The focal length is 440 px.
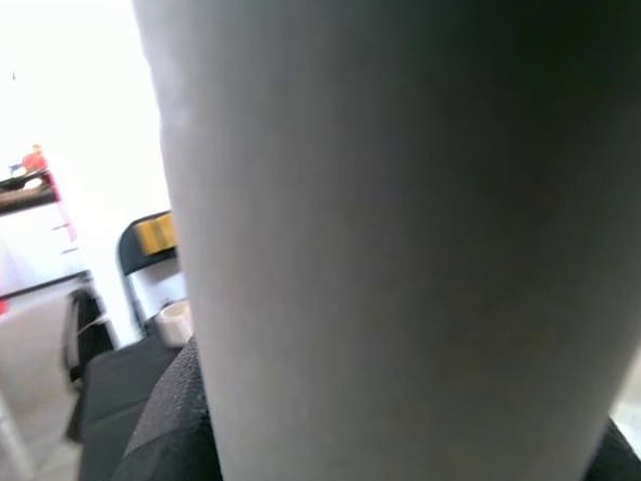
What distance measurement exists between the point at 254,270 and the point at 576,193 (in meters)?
0.048

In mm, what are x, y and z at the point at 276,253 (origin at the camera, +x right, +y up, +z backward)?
(-7, -2, -68)

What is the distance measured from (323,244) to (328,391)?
0.026m

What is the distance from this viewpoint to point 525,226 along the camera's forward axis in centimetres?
6.2

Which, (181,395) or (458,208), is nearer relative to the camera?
(458,208)

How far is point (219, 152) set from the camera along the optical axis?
65mm

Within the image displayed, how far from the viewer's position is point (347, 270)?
66 millimetres

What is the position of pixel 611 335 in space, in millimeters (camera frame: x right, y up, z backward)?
(47, -15, -73)

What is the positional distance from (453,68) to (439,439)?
0.060 meters

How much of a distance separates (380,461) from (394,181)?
0.169 feet

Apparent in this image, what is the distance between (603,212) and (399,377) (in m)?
0.038

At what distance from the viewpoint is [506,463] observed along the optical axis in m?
0.080

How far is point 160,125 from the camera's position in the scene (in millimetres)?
72

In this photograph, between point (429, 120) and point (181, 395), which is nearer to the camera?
point (429, 120)

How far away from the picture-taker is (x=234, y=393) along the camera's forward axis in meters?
0.081

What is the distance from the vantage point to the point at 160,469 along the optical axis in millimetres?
80

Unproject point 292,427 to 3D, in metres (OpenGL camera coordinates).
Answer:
(-0.005, -0.033, -0.079)

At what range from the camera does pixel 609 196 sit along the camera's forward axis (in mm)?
62

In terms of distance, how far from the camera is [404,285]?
0.066 metres
